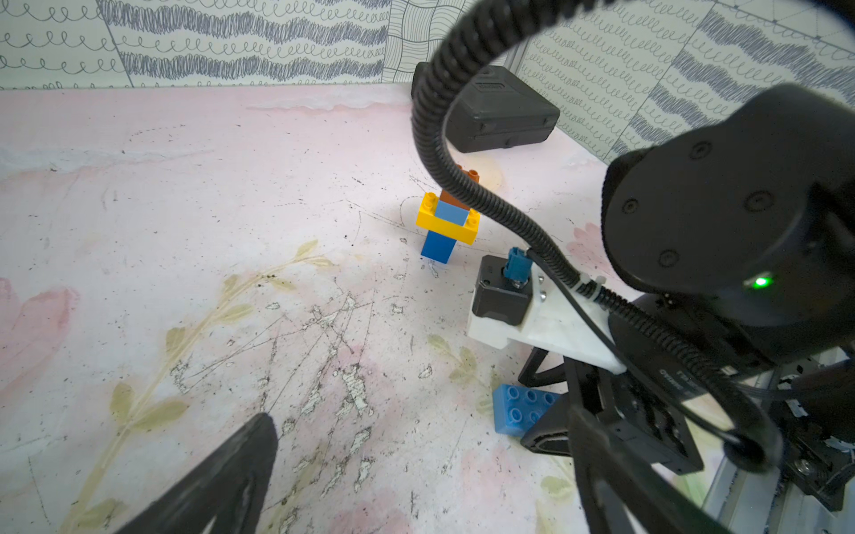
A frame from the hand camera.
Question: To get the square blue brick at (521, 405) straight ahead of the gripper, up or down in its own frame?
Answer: down

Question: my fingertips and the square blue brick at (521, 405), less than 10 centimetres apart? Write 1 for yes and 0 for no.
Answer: 0

